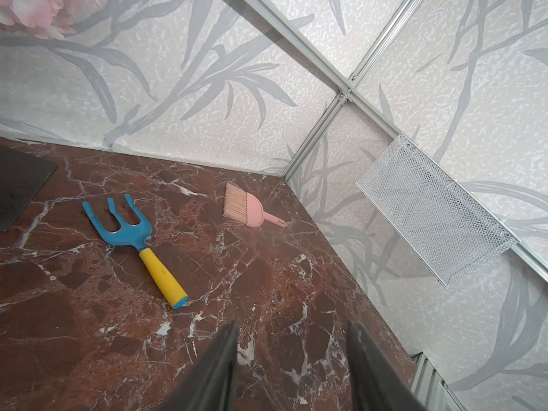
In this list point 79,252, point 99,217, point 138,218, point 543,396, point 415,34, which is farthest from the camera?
point 415,34

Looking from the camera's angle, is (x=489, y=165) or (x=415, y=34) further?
(x=415, y=34)

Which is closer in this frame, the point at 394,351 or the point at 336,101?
the point at 394,351

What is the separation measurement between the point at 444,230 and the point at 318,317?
1.275 ft

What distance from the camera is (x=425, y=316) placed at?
65.2 cm

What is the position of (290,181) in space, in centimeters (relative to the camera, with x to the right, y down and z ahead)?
(7.6, -9.7, 98.7)

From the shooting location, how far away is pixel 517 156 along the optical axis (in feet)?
1.708

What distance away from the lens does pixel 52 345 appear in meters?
0.274

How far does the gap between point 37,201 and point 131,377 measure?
0.904 ft

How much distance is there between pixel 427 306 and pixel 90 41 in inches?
37.82

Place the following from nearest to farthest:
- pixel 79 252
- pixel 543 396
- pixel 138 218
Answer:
pixel 79 252
pixel 138 218
pixel 543 396

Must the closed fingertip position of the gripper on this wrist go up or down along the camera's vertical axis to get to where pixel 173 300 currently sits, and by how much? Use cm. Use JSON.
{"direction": "down", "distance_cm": 8.3}

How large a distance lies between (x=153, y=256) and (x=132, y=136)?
31.1 cm

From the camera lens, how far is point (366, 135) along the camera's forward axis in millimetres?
770

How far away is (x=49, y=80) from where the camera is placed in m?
0.419

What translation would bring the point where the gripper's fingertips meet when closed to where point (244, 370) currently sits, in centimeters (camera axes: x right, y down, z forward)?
(-5.2, 18.8, 26.6)

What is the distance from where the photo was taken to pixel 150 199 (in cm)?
48.4

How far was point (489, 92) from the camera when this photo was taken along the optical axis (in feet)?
1.822

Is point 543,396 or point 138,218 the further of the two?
point 543,396

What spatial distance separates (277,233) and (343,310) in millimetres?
255

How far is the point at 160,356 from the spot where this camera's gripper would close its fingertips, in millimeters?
305

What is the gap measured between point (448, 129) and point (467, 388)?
66.9 centimetres

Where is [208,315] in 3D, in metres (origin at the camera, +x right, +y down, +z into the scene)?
(-0.105, 0.169, 0.389)

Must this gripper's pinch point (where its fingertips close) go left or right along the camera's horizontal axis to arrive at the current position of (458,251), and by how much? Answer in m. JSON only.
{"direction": "right", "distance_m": 0.455}

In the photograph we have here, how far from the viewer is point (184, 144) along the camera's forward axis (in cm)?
63.9

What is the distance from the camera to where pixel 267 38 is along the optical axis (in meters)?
0.553

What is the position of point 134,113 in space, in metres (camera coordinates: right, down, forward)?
(-0.300, -0.187, 0.524)
